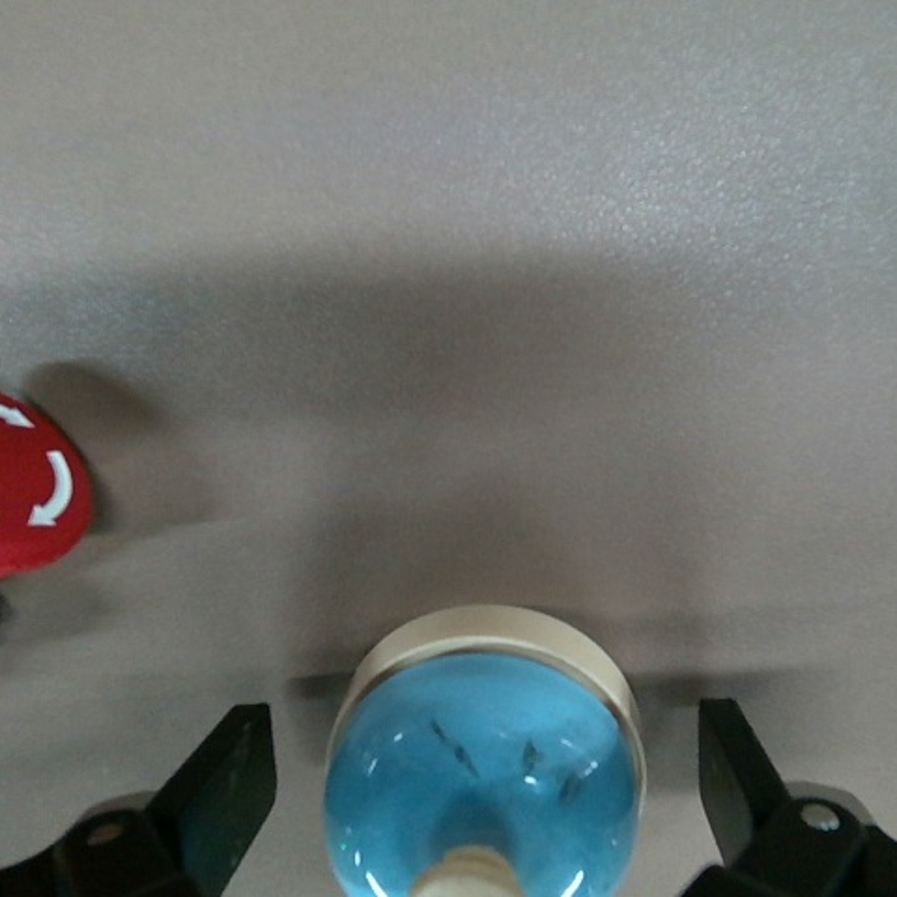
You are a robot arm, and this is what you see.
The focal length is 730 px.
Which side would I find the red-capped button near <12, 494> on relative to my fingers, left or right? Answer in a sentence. Horizontally, the red-capped button near <12, 494> is offset from the gripper to the left.
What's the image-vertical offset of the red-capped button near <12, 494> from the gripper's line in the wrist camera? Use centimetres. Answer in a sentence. In the gripper frame, the vertical correction needed to align with the red-capped button near <12, 494> is 5.7 centimetres up.
